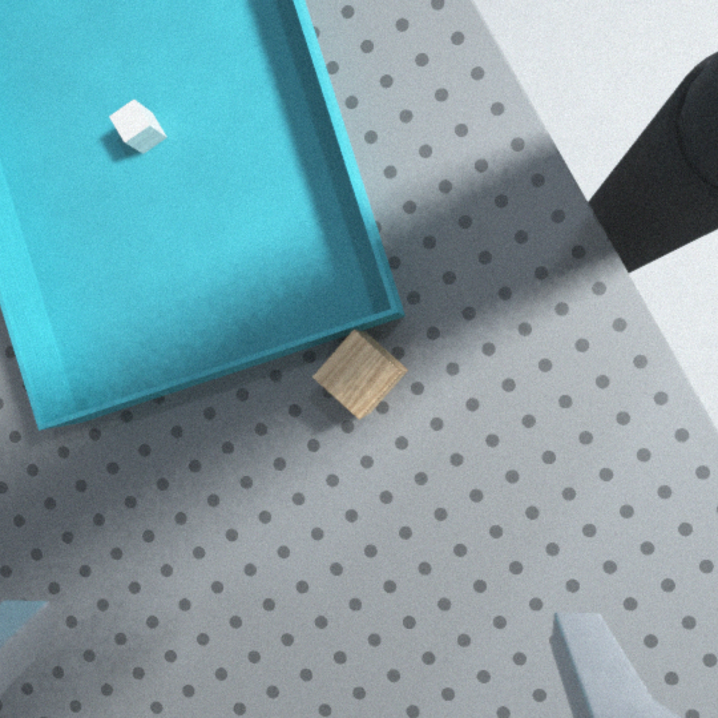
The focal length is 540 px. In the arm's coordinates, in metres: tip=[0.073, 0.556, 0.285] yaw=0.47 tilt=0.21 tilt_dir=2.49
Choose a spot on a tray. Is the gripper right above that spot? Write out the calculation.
Tray: at (165, 220)
Where the gripper would land: (415, 442)
Gap right in the image ≈ -0.164 m
Gap up in the image ≈ 0.138 m
Image right, in the arm's axes = (cos(yaw), sin(yaw)) = (cos(0.47), sin(0.47)) = (0.892, 0.453)
Image up, in the arm's axes = (-sin(yaw), cos(yaw)) = (-0.453, 0.892)
Move = gap right × image right + gap up × image up = -0.164 × (0.892, 0.453) + 0.138 × (-0.453, 0.892) = (-0.209, 0.049) m
New position = tip + move = (0.073, 0.556) + (-0.209, 0.049) = (-0.136, 0.605) m
Distance to move = √((-0.209)² + 0.049²) = 0.215 m
Lined up (within 0.02 m)? 0.215 ≥ 0.02, so no
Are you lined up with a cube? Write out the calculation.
Cube: at (360, 374)
Where the gripper would land: (415, 442)
Gap right in the image ≈ -0.027 m
Gap up in the image ≈ 0.043 m
Image right, in the arm's axes = (cos(yaw), sin(yaw)) = (cos(0.47), sin(0.47)) = (0.892, 0.453)
Image up, in the arm's axes = (-sin(yaw), cos(yaw)) = (-0.453, 0.892)
Move = gap right × image right + gap up × image up = -0.027 × (0.892, 0.453) + 0.043 × (-0.453, 0.892) = (-0.044, 0.026) m
New position = tip + move = (0.073, 0.556) + (-0.044, 0.026) = (0.029, 0.582) m
Distance to move = √((-0.044)² + 0.026²) = 0.051 m
Lined up (within 0.02 m)? 0.051 ≥ 0.02, so no
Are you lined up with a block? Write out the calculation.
Block: at (137, 126)
Where the gripper would land: (415, 442)
Gap right in the image ≈ -0.172 m
Gap up in the image ≈ 0.189 m
Image right, in the arm's axes = (cos(yaw), sin(yaw)) = (cos(0.47), sin(0.47)) = (0.892, 0.453)
Image up, in the arm's axes = (-sin(yaw), cos(yaw)) = (-0.453, 0.892)
Move = gap right × image right + gap up × image up = -0.172 × (0.892, 0.453) + 0.189 × (-0.453, 0.892) = (-0.239, 0.091) m
New position = tip + move = (0.073, 0.556) + (-0.239, 0.091) = (-0.166, 0.647) m
Distance to move = √((-0.239)² + 0.091²) = 0.256 m
Lined up (within 0.02 m)? 0.256 ≥ 0.02, so no
